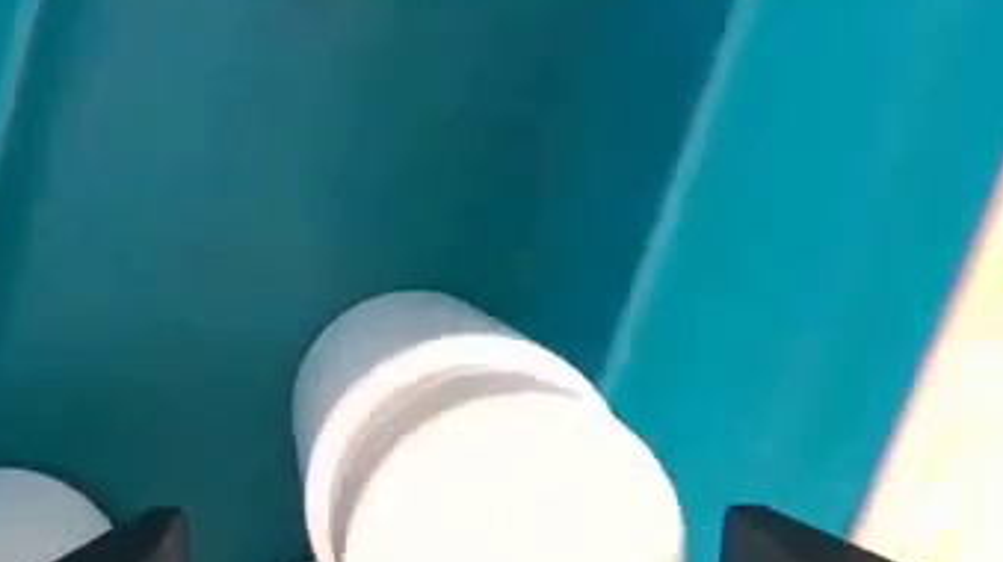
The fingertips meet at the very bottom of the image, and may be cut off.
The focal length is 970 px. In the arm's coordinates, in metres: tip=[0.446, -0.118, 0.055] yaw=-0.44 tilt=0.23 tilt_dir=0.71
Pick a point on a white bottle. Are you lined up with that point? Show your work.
White bottle: at (489, 498)
Where the gripper would land: (481, 557)
Gap right in the picture ≈ -0.002 m
Gap up in the picture ≈ 0.010 m
Picture right, in the arm's axes = (cos(yaw), sin(yaw)) = (cos(-0.44), sin(-0.44)) = (0.905, -0.426)
Picture up, in the arm's axes = (-sin(yaw), cos(yaw)) = (0.426, 0.905)
Move = gap right × picture right + gap up × picture up = -0.002 × (0.905, -0.426) + 0.010 × (0.426, 0.905) = (0.002, 0.010) m
Target = tip + move = (0.446, -0.118) + (0.002, 0.010) = (0.448, -0.108) m
Distance to move = √(0.002² + 0.010²) = 0.010 m
Lined up (within 0.02 m)? 0.010 < 0.02, so yes
